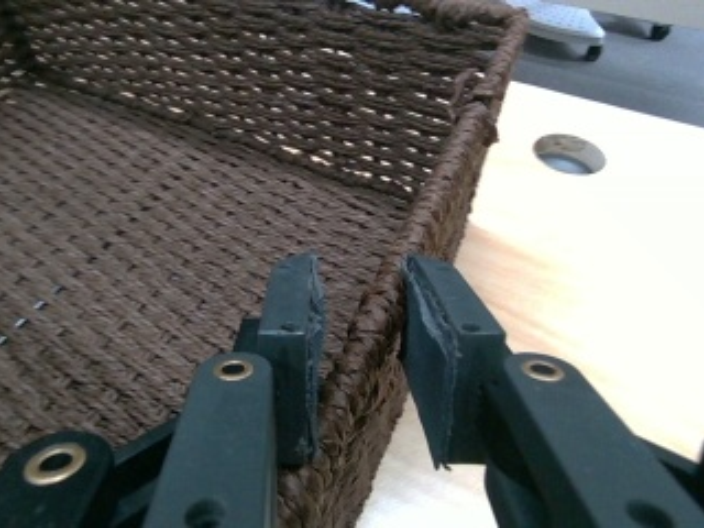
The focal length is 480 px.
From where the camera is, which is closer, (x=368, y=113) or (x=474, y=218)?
(x=368, y=113)

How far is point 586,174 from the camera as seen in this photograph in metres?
0.34

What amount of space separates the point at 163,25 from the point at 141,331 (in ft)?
0.62

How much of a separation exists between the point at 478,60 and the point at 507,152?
140 mm

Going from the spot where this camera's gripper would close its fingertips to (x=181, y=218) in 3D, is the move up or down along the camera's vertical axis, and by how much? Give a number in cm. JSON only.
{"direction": "up", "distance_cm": 3.2}

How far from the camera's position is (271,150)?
12.04 inches

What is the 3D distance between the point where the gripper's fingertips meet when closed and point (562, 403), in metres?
0.06

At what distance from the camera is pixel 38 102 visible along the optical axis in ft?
1.12

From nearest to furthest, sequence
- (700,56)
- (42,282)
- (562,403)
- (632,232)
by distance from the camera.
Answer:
(562,403)
(42,282)
(632,232)
(700,56)

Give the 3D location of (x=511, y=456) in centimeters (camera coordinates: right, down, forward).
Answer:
(2.2, 2.7, 6.8)

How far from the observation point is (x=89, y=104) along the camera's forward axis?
0.34m

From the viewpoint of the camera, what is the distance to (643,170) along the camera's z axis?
0.34m

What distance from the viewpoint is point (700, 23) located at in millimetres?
1250

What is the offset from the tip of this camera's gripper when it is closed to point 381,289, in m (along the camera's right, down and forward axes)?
(0.005, -0.001, -0.008)

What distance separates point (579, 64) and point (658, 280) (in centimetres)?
172.9

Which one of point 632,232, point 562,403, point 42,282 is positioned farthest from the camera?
point 632,232

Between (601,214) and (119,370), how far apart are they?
0.953 feet

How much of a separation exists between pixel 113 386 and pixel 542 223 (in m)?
0.26

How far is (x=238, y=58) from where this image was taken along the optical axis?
0.28 m

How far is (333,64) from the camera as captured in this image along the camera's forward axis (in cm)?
25.5

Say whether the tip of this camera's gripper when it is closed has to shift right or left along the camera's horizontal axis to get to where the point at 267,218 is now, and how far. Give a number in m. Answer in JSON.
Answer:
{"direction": "left", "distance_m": 0.050}

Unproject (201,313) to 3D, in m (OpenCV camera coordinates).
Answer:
(-0.074, 0.024, 0.230)

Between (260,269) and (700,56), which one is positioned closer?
(260,269)

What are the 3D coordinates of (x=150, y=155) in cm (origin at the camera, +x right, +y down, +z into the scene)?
(-13.3, -7.2, 30.6)

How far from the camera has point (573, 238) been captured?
29.3cm

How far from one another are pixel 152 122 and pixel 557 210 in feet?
0.92

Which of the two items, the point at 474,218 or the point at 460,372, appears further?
the point at 474,218
